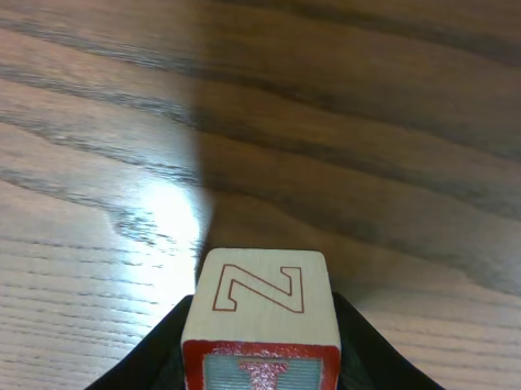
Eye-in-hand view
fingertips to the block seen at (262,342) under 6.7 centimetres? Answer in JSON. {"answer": true}
